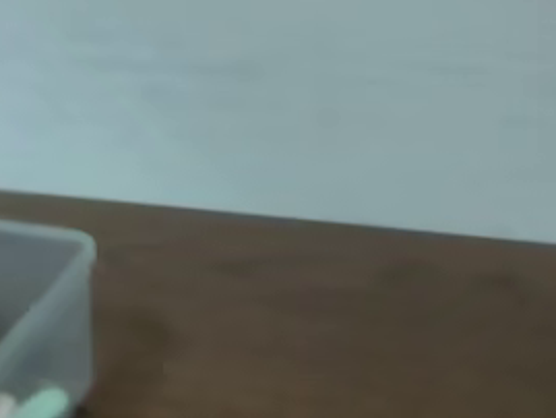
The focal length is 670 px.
> The spot at pixel 426,218 is how far from the camera? A rough figure will do. Tell me briefly.
24 inches or so.
> How far off is the spot at pixel 29,69 from whoever took this picture? A rough figure will do. Tell me briefly.
The depth is 25 inches.
> What distance separates the spot at pixel 201,414 from the camera? A rough figure will do. Tell me briefly.
Maybe 16 inches.
> Need the closer of the spot at pixel 286,236 and the spot at pixel 420,394 to the camera. Tell me briefly.
The closer one is the spot at pixel 420,394.
> How distant is the spot at pixel 426,218 from the spot at pixel 162,292? A rough figure will do. Tell me briefly.
Around 10 inches.
> Give the 3D distance separating the spot at pixel 420,394 and the spot at pixel 445,230. A rough figure will do. Tell me briefly.
About 9 inches, straight-line.
> How far is the spot at pixel 162,292 from where the picture was taken? A rough figure will do. Tell me briefly.
Roughly 20 inches from the viewpoint.
> Quick one: depth of the spot at pixel 445,230? A rough figure will do. Tell me briefly.
It's about 24 inches away.
